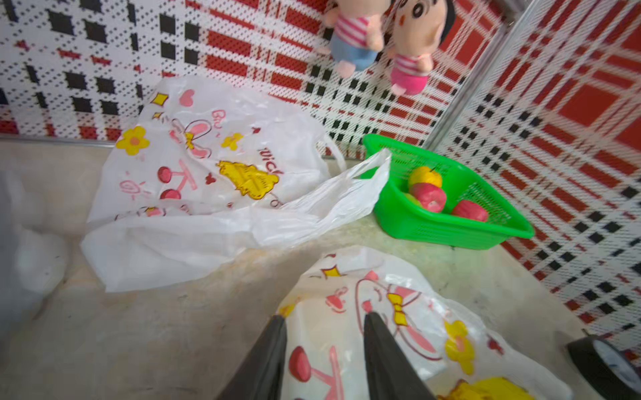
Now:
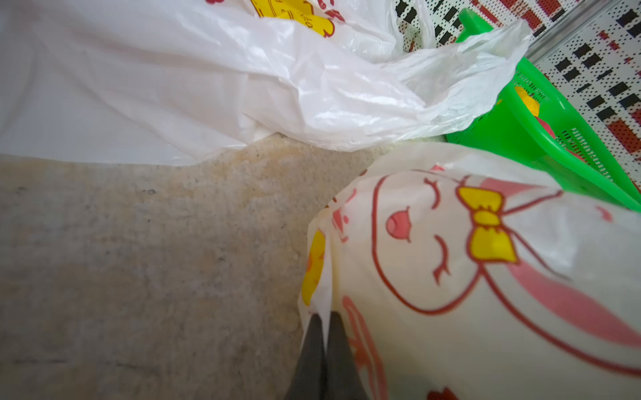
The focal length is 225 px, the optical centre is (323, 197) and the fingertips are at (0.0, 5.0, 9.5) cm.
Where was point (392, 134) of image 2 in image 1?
[307, 236]
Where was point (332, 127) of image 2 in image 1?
[273, 242]
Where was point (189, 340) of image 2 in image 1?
[210, 373]
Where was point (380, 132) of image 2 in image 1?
[300, 237]
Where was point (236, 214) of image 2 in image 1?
[231, 299]
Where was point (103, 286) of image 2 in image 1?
[166, 350]
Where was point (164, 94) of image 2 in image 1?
[191, 245]
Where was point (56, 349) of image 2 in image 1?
[148, 383]
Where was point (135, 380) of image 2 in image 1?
[185, 395]
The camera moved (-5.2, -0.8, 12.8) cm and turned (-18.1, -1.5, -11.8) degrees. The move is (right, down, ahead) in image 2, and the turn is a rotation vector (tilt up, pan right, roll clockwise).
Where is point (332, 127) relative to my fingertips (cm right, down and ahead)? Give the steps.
Match in image 1: (273, 242)
Lens distortion: small
Without the rotation = (273, 242) rotated by (18.1, 1.5, 11.8) degrees = (279, 160)
Shift in x = 279 - 332 = -53 px
Pixels from centre = 279 - 323 = -44 px
Depth = (focal length * move right - pixels from centre * move ahead) / shift = (225 * (-5.2) - (-44) * 12.8) / (-53) = (-1170 - (-563.2)) / (-53) = -606.8 / (-53) = 11.4 cm
Right of the camera: about 0.5 cm
Down from the camera: about -3.4 cm
From the fingertips = (right, down, depth) - fingertips = (0.5, -3.4, 11.4) - (0.0, 5.0, 9.5) = (0.5, -8.4, 1.9) cm
Between the fingers? no
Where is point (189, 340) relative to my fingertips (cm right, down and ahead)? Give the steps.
Match in image 1: (210, 373)
Lens distortion: small
Without the rotation = (210, 373) rotated by (18.1, 1.5, 11.8) degrees = (212, 257)
Shift in y = 257 - 340 = -83 px
Pixels from centre = 257 - 197 = 60 px
Depth = (focal length * move down - pixels from centre * move ahead) / shift = (225 * (-0.8) - 60 * 12.8) / (-83) = (-180 - 768) / (-83) = -948 / (-83) = 11.4 cm
Right of the camera: about -6.8 cm
Down from the camera: about 6.8 cm
From the fingertips = (right, down, depth) - fingertips = (-6.8, 6.8, 11.4) - (0.0, 5.0, 9.5) = (-6.8, 1.8, 1.9) cm
Between the fingers? no
